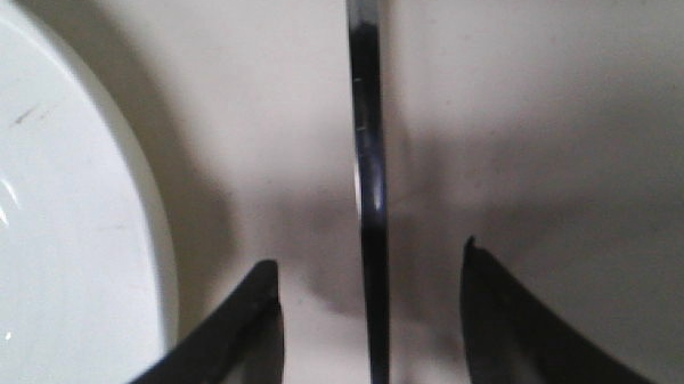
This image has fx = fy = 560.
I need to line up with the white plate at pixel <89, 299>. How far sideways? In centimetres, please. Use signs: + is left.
7.6
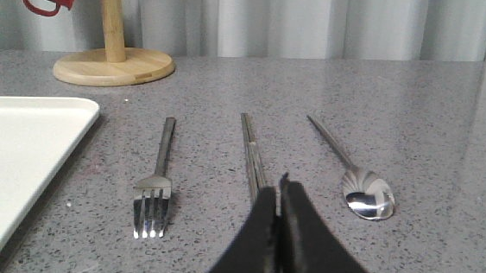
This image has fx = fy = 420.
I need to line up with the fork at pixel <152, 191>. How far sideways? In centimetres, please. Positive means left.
8.6
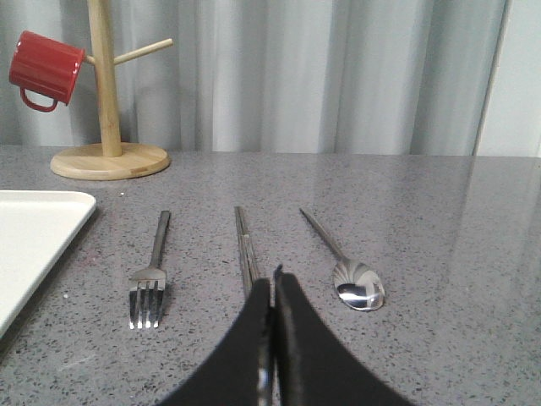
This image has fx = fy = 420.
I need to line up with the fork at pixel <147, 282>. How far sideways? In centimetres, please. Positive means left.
8.8
